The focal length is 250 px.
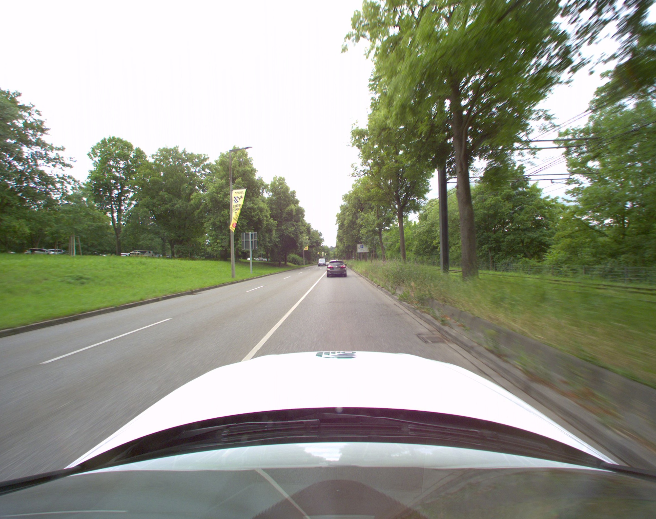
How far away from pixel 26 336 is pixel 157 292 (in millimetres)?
5754

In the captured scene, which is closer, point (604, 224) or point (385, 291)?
point (385, 291)

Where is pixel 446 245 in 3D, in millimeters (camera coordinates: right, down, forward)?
(6197, -686, 13379)

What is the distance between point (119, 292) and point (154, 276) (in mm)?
5371

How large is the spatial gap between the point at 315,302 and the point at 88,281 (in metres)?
11.9

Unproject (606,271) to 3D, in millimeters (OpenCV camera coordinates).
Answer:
(19562, 910, 17536)

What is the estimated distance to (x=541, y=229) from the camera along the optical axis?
1090 inches

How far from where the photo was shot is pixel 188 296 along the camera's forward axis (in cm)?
1193

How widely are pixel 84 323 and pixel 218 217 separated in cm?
2673

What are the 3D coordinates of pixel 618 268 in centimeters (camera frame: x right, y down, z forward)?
(1913, 71, 1643)

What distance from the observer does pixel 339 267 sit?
2075cm

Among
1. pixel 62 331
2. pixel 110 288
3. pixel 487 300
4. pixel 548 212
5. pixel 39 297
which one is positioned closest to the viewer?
pixel 487 300

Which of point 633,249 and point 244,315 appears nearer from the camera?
point 244,315

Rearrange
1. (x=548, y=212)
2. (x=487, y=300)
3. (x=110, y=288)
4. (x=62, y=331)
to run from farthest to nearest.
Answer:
1. (x=548, y=212)
2. (x=110, y=288)
3. (x=62, y=331)
4. (x=487, y=300)

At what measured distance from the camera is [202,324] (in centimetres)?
597

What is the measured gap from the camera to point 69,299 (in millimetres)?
9036

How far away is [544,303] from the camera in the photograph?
3.27m

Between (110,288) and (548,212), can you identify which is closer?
(110,288)

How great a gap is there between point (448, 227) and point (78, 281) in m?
18.5

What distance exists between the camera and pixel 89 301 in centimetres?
888

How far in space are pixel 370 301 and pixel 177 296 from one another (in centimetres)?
965

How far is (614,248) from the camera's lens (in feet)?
60.5

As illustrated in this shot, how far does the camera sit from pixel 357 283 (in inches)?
608
